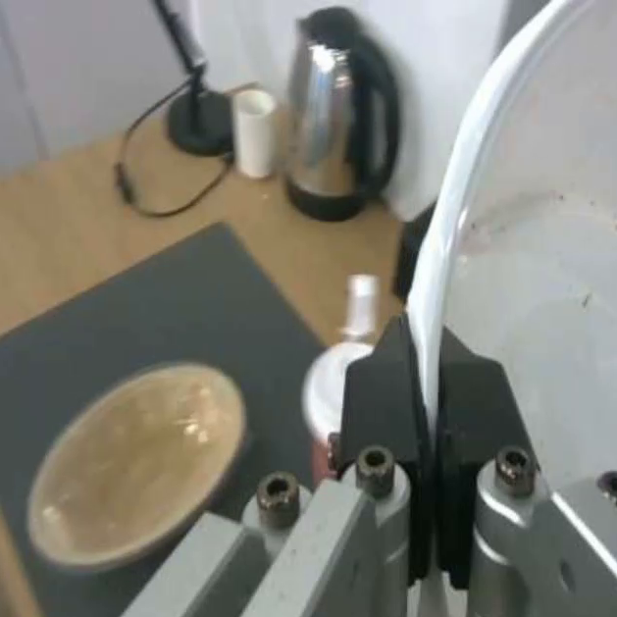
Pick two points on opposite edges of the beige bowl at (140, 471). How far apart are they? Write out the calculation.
True span ≈ 14.8 cm
Opposite edges: (88, 407), (182, 524)
Apparent span = √((182 − 88)² + (524 − 407)²) = 150 px
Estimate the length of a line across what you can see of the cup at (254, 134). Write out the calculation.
True span ≈ 7.3 cm
Opposite edges: (233, 134), (276, 134)
Apparent span = 276 − 233 = 43 px
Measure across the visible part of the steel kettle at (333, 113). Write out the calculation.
True span ≈ 17.8 cm
Opposite edges: (290, 112), (399, 116)
Apparent span = √((399 − 290)² + (116 − 112)²) = 109 px
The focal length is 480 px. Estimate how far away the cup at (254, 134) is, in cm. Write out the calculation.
Distance from the camera = focal length × true span ÷ apparent span = 480 × 7.3 ÷ 43 = 81.5 cm
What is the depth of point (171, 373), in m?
0.54
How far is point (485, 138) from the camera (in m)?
0.12
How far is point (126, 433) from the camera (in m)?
0.53
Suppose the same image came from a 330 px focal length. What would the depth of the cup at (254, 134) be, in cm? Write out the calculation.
Distance from the camera = focal length × true span ÷ apparent span = 330 × 7.3 ÷ 43 = 56.0 cm
